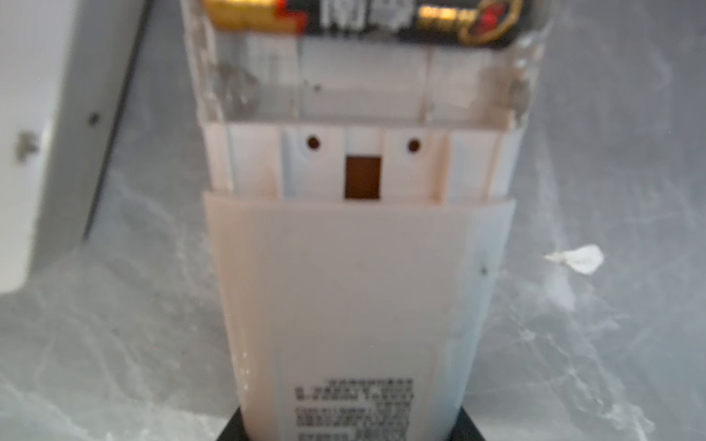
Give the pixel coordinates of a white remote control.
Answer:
(358,292)

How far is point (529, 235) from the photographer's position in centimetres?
7.1

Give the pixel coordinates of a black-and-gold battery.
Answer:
(363, 6)

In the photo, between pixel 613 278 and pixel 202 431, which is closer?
pixel 613 278

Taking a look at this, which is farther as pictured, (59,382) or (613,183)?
(59,382)

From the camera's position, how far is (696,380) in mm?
90

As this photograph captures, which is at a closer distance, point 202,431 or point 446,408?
point 446,408

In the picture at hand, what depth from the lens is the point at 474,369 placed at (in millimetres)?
87

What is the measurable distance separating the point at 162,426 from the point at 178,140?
8.7 centimetres

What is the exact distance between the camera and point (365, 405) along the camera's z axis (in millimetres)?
66

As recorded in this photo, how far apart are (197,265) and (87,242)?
0.079 feet

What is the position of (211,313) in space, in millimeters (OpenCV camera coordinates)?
(-36, 22, 78)

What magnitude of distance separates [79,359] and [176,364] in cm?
2.6

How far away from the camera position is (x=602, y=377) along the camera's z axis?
0.089 m

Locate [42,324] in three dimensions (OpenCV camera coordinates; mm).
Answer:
(-81, 26, 79)

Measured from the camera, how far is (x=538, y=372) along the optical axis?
0.088m

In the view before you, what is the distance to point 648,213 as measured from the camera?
0.228 ft

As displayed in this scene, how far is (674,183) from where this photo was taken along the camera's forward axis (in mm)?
67
